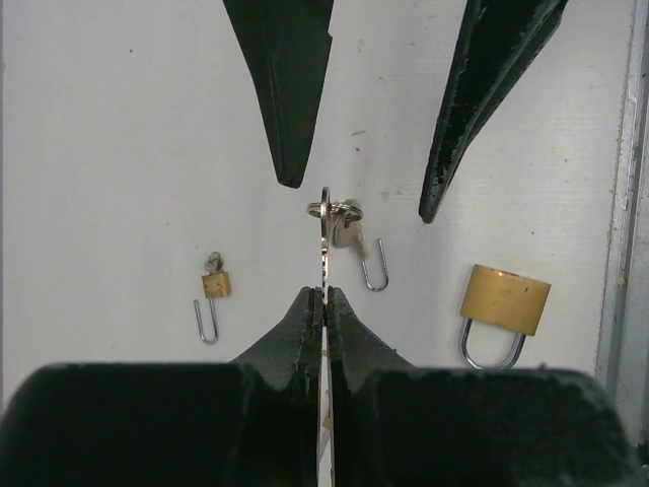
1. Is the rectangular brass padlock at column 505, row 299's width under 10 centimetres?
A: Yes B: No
A
